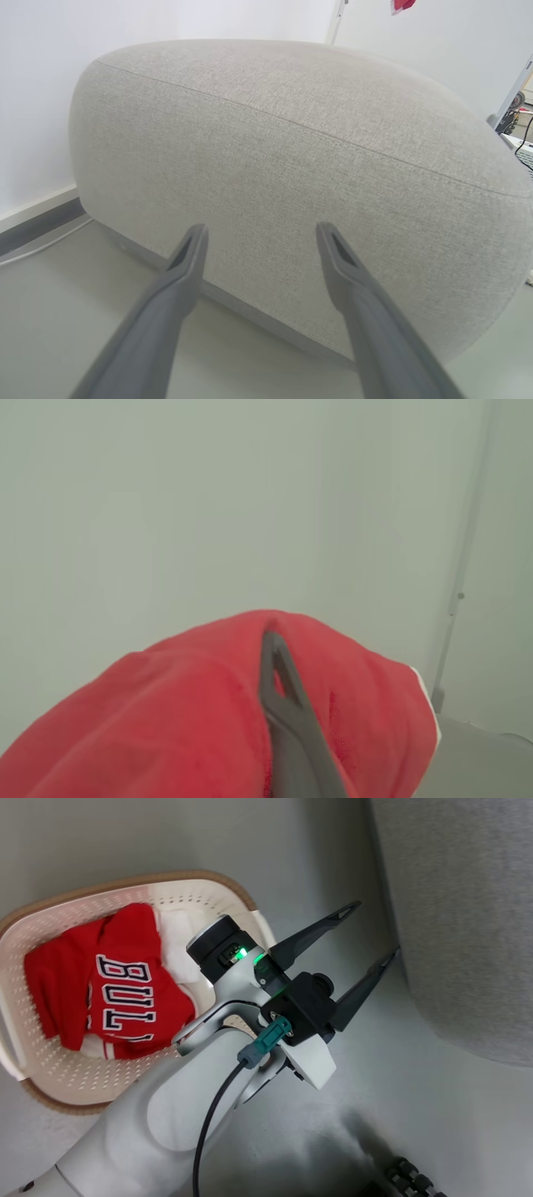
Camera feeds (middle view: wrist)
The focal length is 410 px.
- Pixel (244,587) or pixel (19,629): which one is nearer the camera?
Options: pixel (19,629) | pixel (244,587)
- pixel (19,629)
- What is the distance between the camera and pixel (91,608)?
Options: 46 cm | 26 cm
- 46 cm
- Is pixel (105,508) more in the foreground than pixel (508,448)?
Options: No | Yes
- Yes
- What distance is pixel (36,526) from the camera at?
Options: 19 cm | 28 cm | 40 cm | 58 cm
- 40 cm
